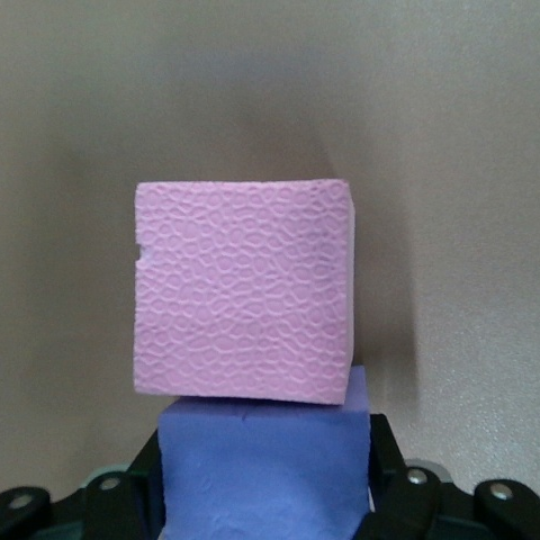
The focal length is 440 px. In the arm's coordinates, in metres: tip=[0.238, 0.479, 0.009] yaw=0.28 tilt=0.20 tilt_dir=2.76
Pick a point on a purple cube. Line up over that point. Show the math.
Purple cube: at (264, 467)
Where the gripper would land: (275, 430)
Offset right in the picture ≈ 0.007 m, after correcting for the viewing angle (in raw pixels, the point is left of the landing spot)
Offset up in the picture ≈ 0.006 m, after correcting for the viewing angle (in raw pixels, the point is below the landing spot)
Picture right, in the arm's axes = (cos(yaw), sin(yaw)) = (cos(0.28), sin(0.28)) = (0.961, 0.276)
Picture up, in the arm's axes = (-sin(yaw), cos(yaw)) = (-0.276, 0.961)
Move = offset right × picture right + offset up × picture up = 0.007 × (0.961, 0.276) + 0.006 × (-0.276, 0.961) = (0.005, 0.008) m
Goal = tip + move = (0.238, 0.479) + (0.005, 0.008) = (0.243, 0.487) m
Distance to move = √(0.005² + 0.008²) = 0.009 m
Lined up already (within 0.02 m)? 0.009 < 0.02, so yes
